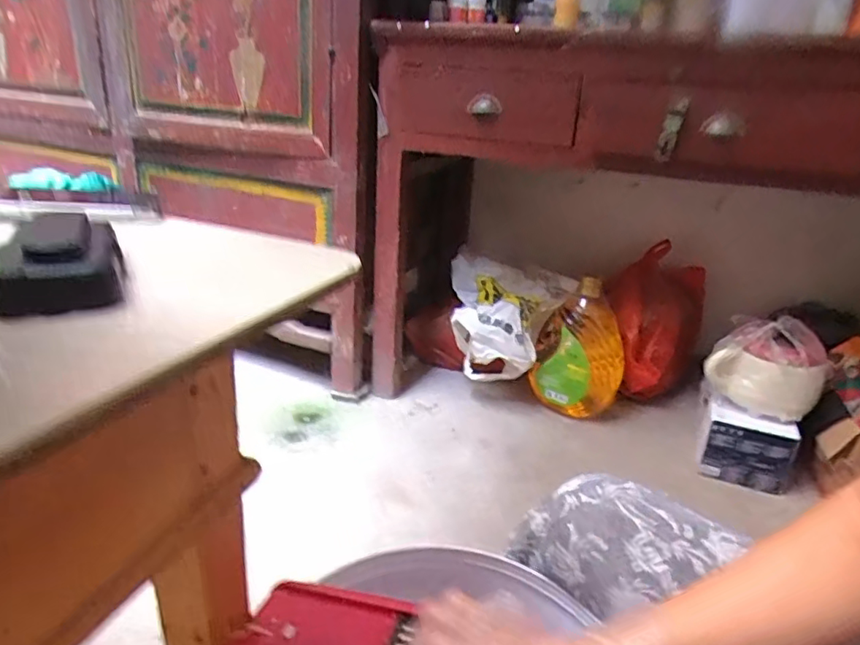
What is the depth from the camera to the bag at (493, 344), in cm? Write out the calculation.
Opposite edges: (456, 342), (533, 342)
Actual span across the view ≈ 18.5 cm
Span in pixels = 533 − 456 = 77 px
Focal length ≈ 570 px
Depth = focal length × actual span ÷ span in pixels = 570 × 18.5 ÷ 77 = 136.9 cm
